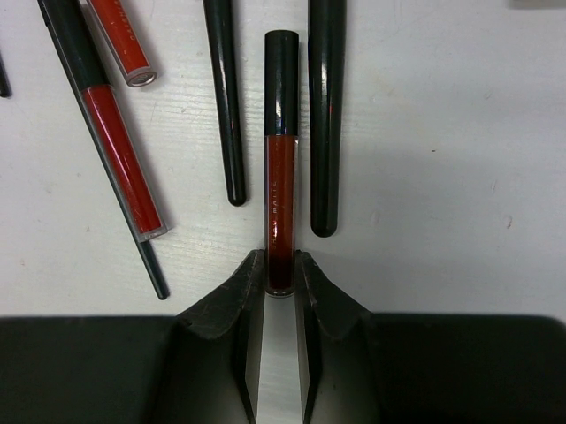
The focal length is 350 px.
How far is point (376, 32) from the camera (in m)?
0.132
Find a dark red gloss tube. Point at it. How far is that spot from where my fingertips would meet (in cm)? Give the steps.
Where the fingertips would meet: pixel (280, 259), depth ≈ 14.9 cm
Dark red gloss tube: pixel (281, 43), depth ≈ 12.5 cm
Forward = object depth − fingertip depth = 12.5 − 14.9 = -2.4 cm
Right of the fingertips ≈ 0.1 cm
Down from the fingertips ≈ -8.1 cm
Total distance = √(forward² + right² + down²) = √((-2.4)² + 0.1² + (-8.1)²) = 8.4 cm
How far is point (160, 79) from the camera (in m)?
0.144
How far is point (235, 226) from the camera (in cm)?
15.0
